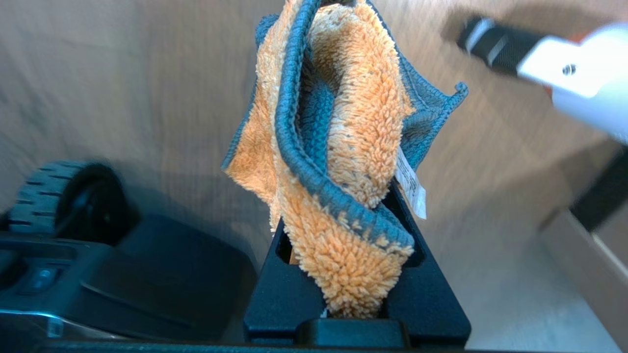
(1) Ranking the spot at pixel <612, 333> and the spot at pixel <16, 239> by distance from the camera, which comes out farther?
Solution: spot at pixel <612, 333>
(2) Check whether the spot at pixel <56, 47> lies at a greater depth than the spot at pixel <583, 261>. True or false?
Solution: False.
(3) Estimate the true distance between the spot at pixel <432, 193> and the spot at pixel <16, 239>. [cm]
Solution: 50.2
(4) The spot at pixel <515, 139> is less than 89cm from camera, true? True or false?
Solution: True.
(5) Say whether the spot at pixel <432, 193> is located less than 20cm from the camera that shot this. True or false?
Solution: False.
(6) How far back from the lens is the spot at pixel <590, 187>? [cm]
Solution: 45.4
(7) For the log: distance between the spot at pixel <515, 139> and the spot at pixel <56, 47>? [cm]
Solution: 57.9
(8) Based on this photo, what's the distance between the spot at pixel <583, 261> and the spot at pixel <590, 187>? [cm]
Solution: 10.8
